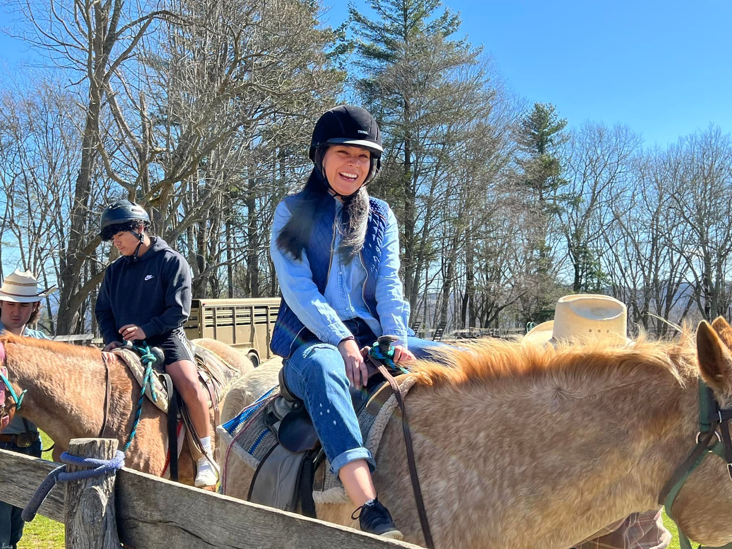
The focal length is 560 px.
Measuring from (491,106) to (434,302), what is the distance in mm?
14840

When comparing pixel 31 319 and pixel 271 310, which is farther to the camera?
pixel 271 310

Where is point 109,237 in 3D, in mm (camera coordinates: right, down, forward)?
(-1952, -280, 4217)

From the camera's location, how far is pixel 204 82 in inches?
523

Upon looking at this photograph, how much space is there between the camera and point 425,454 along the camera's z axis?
2.07m

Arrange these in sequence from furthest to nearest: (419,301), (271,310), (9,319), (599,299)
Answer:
(419,301)
(271,310)
(9,319)
(599,299)

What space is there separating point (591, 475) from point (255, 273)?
83.5 feet

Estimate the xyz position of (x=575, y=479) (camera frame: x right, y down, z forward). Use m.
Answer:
(0.70, 0.68, 1.89)

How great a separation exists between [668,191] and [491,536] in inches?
1499

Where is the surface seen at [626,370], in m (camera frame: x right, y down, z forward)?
(0.90, 0.33, 1.96)

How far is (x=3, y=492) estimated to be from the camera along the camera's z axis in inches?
79.8

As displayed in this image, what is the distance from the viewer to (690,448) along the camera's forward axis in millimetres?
1815

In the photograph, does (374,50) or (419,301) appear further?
(419,301)

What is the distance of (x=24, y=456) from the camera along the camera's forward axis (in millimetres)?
1959

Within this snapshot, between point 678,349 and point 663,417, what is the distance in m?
0.25

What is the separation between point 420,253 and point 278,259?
23878 mm

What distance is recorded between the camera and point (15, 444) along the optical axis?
3.77 metres

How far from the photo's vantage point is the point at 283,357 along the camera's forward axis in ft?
8.36

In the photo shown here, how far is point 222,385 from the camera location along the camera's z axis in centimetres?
495

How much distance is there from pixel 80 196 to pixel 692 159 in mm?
34087

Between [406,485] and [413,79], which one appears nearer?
[406,485]

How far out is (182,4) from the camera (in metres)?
13.0

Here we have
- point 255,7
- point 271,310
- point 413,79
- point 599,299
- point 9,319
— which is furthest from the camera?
point 413,79
